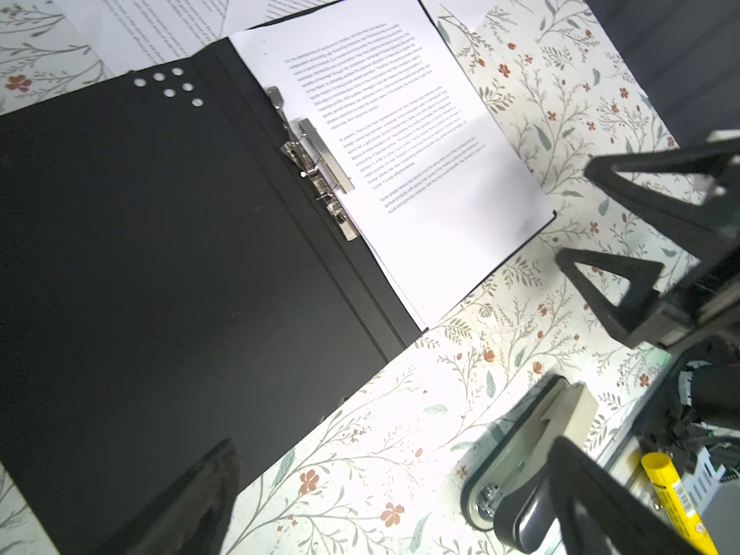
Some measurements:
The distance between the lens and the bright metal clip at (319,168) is 28.7 cm.
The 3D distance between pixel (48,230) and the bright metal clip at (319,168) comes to 19.9 cm.
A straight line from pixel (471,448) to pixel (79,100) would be 42.0 cm long.
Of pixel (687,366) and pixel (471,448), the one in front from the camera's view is pixel (471,448).
